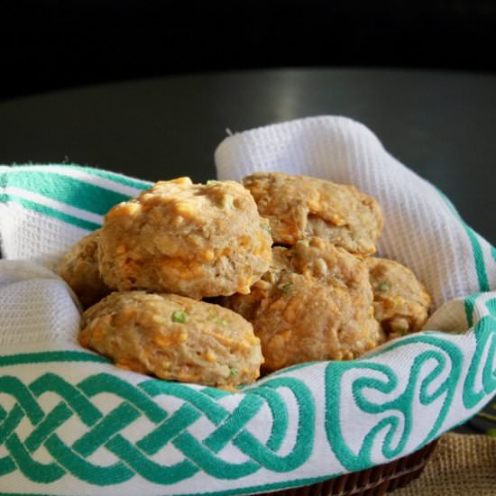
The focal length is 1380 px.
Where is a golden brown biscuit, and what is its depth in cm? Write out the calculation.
Location: (173, 338)
Edges: (83, 318), (261, 358)
Apparent size = √((261 − 83)² + (358 − 318)²) = 182 px
Real size ≈ 6.9 cm
Depth = focal length × real size / apparent size = 1380 × 6.9 / 182 = 52.3 cm
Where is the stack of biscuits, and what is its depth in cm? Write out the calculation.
Location: (241, 279)
Edges: (70, 284), (411, 273)
Apparent size = √((411 − 70)² + (284 − 273)²) = 341 px
Real size ≈ 13.6 cm
Depth = focal length × real size / apparent size = 1380 × 13.6 / 341 = 55.0 cm
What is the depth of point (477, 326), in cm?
56.6
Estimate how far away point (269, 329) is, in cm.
55.8
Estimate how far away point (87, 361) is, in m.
0.518
